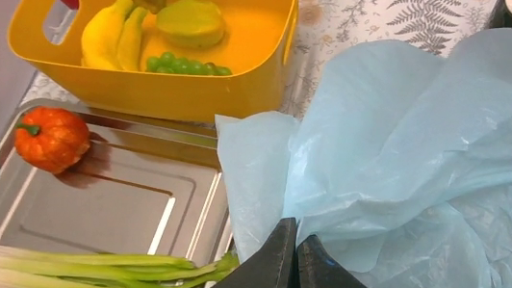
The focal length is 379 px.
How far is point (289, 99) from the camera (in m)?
0.48
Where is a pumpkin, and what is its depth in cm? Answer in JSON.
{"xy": [52, 138], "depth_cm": 43.3}
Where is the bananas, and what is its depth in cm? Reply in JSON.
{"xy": [105, 32], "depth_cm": 46.6}
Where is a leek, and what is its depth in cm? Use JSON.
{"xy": [105, 271], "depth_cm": 39.0}
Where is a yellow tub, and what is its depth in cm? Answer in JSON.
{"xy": [144, 90], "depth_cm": 40.2}
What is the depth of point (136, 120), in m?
0.48
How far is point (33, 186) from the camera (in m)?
0.47
